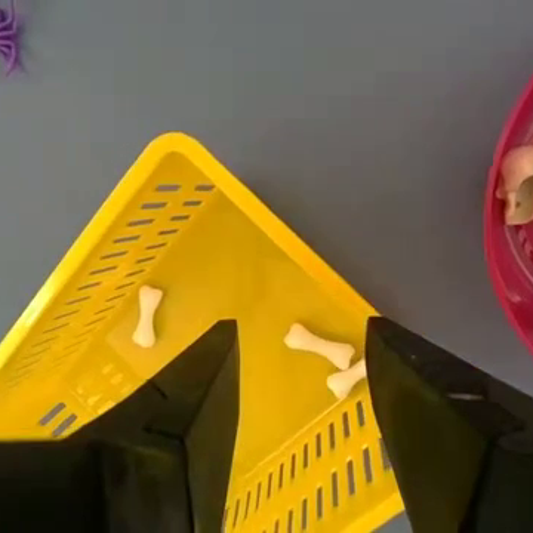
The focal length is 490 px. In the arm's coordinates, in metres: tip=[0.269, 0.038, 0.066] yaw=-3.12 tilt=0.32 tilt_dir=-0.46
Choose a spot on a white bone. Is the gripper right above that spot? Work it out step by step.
White bone: at (301, 339)
Going straight down, the gripper lands at: (342, 277)
Gap right in the picture ~ -0.014 m
Gap up in the picture ~ -0.024 m
Picture right, in the arm's axes = (cos(yaw), sin(yaw)) = (cos(-3.12), sin(-3.12)) = (-1.000, -0.022)
Picture up, in the arm's axes = (-sin(yaw), cos(yaw)) = (0.022, -1.000)
Move = gap right * picture right + gap up * picture up = -0.014 * (-1.000, -0.022) + (-0.024) * (0.022, -1.000) = (0.013, 0.024) m
Target = tip + move = (0.269, 0.038) + (0.013, 0.024) = (0.282, 0.062) m
Length of the move = sqrt(0.013**2 + 0.024**2) = 0.027 m
Lined up (within 0.02 m)? 0.027 >= 0.02, so no
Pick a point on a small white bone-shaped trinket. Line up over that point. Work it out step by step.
Small white bone-shaped trinket: at (342, 379)
Going straight down, the gripper lands at: (342, 277)
Gap right in the picture ~ 0.002 m
Gap up in the picture ~ -0.037 m
Picture right, in the arm's axes = (cos(yaw), sin(yaw)) = (cos(-3.12), sin(-3.12)) = (-1.000, -0.022)
Picture up, in the arm's axes = (-sin(yaw), cos(yaw)) = (0.022, -1.000)
Move = gap right * picture right + gap up * picture up = 0.002 * (-1.000, -0.022) + (-0.037) * (0.022, -1.000) = (-0.003, 0.037) m
Target = tip + move = (0.269, 0.038) + (-0.003, 0.037) = (0.266, 0.075) m
Length of the move = sqrt((-0.003)**2 + 0.037**2) = 0.037 m
Lined up already (within 0.02 m)? 0.037 >= 0.02, so no
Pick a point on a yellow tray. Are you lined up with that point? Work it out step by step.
Yellow tray: at (182, 236)
Going straight down, the gripper lands at: (342, 277)
Gap right in the picture ~ -0.059 m
Gap up in the picture ~ 0.013 m
Picture right, in the arm's axes = (cos(yaw), sin(yaw)) = (cos(-3.12), sin(-3.12)) = (-1.000, -0.022)
Picture up, in the arm's axes = (-sin(yaw), cos(yaw)) = (0.022, -1.000)
Move = gap right * picture right + gap up * picture up = -0.059 * (-1.000, -0.022) + 0.013 * (0.022, -1.000) = (0.059, -0.012) m
Target = tip + move = (0.269, 0.038) + (0.059, -0.012) = (0.328, 0.026) m
Length of the move = sqrt(0.059**2 + (-0.012)**2) = 0.060 m
Lined up (within 0.02 m)? 0.060 >= 0.02, so no
